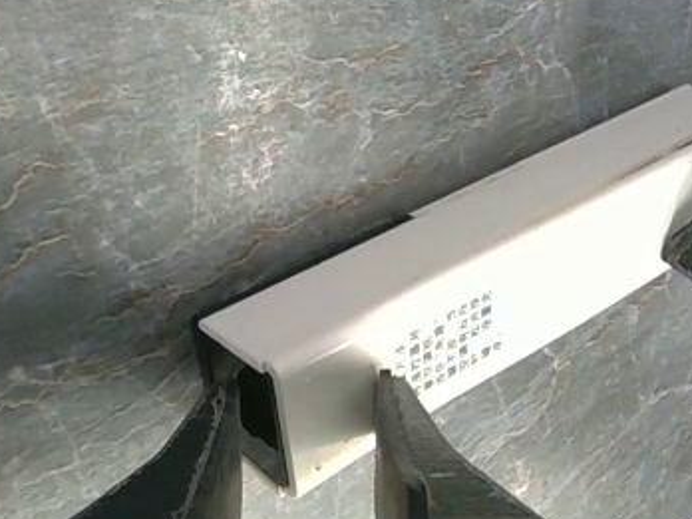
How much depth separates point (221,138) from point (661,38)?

7.6 cm

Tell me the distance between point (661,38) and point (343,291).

12.1 cm

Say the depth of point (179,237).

14.1 cm

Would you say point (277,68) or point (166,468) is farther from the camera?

point (277,68)

